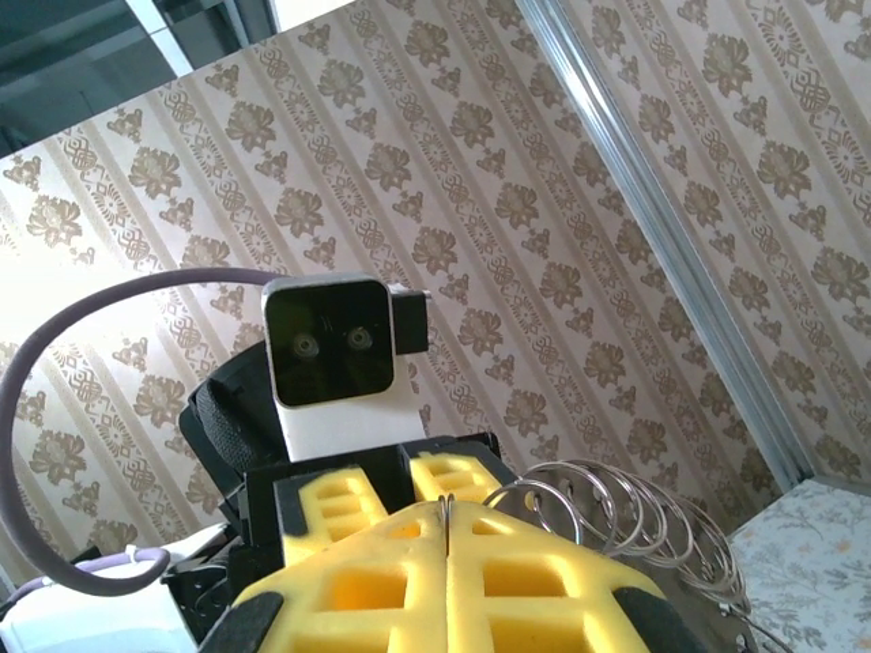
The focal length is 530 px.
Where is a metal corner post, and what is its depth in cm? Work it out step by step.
Position in the image: (757, 400)
Opposite edges: (651, 246), (684, 228)
Span in pixels = sqrt((684 - 651)**2 + (246 - 228)**2) = 38 px
Real span ~ 5.3 cm
Depth = focal length * real span / span in pixels = 530 * 5.3 / 38 = 73.9 cm
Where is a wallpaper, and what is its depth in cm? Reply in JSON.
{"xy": [400, 142], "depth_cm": 76.7}
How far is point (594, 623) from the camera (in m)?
0.057
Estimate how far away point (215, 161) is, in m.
0.723
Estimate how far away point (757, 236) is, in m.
0.675
